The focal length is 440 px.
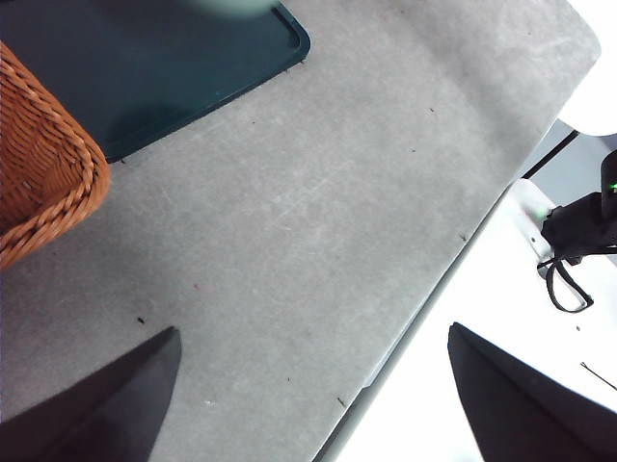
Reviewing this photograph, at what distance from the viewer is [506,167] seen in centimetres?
53.3

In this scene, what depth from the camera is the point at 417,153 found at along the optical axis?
47.6cm

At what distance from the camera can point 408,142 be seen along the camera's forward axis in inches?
18.76

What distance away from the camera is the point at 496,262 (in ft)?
1.523

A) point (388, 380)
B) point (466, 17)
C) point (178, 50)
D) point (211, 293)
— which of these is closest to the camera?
point (211, 293)

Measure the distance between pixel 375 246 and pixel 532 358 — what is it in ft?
0.647

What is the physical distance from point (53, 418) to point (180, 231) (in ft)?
0.866

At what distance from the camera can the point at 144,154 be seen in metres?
0.343

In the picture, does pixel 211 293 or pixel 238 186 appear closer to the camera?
pixel 211 293

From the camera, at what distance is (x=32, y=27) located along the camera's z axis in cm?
33.9

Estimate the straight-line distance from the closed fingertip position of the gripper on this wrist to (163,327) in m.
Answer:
0.212

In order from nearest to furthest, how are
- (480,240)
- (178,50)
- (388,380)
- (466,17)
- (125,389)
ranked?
(125,389) < (388,380) < (178,50) < (480,240) < (466,17)

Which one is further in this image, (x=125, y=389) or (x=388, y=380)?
(x=388, y=380)

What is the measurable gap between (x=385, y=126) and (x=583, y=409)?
0.419m

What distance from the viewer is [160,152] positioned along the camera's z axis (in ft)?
1.148

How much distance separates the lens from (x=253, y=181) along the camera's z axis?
1.233 ft

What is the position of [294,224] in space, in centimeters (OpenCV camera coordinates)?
(-1.8, -0.6, 37.8)

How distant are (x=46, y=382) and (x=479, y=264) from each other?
0.385 meters

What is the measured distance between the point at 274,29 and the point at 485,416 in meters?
0.438

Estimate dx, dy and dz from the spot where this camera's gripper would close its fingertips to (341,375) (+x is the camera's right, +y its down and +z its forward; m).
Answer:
(0.020, 0.084, 0.222)

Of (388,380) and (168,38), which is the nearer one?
(388,380)

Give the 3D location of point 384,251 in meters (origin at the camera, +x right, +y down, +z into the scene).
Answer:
(0.064, 0.019, 0.408)

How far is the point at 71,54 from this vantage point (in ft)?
1.129

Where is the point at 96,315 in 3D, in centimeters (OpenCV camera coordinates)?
(-14.3, 5.5, 28.9)

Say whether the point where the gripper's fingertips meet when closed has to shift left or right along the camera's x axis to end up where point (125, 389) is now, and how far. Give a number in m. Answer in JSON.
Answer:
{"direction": "left", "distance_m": 0.041}

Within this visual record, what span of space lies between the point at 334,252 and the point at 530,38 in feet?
1.763

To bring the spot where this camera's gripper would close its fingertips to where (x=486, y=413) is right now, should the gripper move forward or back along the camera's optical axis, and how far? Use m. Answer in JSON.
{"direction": "back", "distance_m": 0.025}
